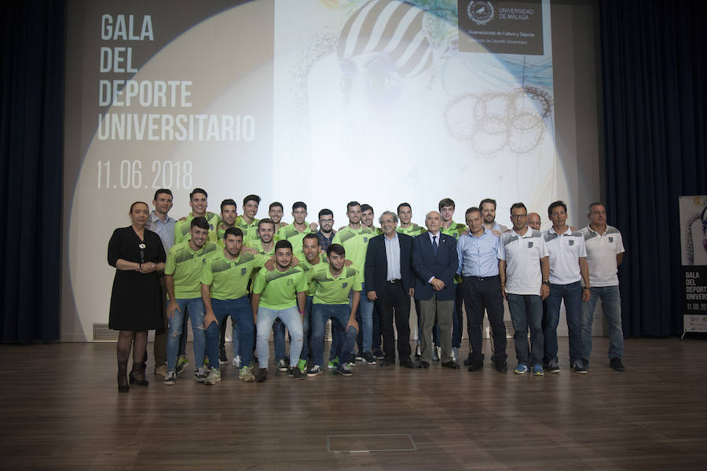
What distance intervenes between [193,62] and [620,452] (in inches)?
240

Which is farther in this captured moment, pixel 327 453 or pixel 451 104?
pixel 451 104

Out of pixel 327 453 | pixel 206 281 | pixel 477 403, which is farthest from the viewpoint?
pixel 206 281

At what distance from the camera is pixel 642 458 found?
7.26 feet

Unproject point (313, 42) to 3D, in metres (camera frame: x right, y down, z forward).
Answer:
(-0.52, -2.49, 6.21)

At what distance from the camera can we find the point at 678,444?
2385 millimetres

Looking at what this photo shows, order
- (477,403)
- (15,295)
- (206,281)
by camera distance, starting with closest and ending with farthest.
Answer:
(477,403)
(206,281)
(15,295)

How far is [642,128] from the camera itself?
652 centimetres

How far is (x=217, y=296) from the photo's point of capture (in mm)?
3861

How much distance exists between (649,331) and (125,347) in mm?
6197

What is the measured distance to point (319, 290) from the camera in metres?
4.12

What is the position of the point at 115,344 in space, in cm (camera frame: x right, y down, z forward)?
(-292, 133, 590)

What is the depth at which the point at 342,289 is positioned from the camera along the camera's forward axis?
4.11 m

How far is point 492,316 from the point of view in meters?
4.19

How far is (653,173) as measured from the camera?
652cm

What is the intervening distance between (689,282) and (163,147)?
6.92 metres

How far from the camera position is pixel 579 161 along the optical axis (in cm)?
661

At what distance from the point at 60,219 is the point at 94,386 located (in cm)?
320

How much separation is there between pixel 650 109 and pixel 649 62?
2.18 feet

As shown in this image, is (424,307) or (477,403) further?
(424,307)

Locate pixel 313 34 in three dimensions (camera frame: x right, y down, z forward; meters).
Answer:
(-0.52, -2.58, 6.22)

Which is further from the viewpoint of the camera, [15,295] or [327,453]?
[15,295]

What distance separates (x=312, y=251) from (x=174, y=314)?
3.93 feet
